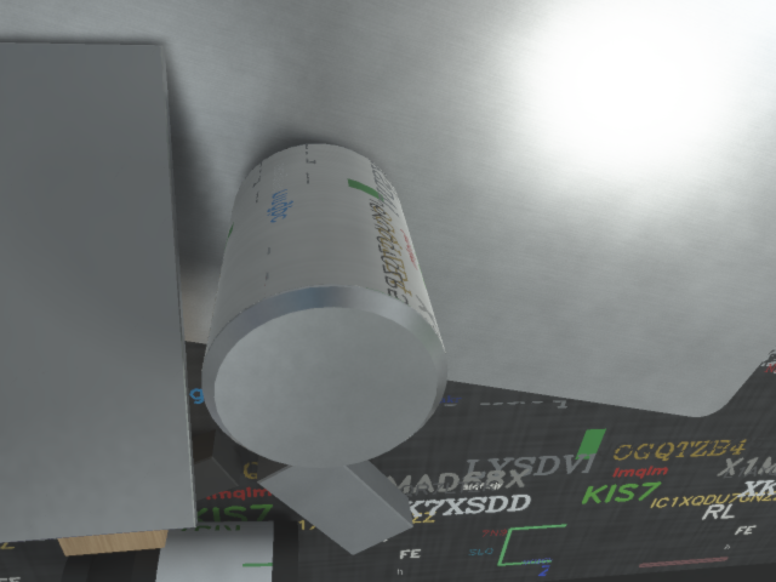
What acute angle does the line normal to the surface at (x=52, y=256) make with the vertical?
26 deg.
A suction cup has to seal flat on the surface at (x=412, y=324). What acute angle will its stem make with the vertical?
44 deg.
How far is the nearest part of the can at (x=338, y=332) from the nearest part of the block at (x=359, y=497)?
0.089 m.
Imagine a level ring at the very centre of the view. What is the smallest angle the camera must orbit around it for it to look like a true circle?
36 deg.
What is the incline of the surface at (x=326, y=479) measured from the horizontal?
0 deg.
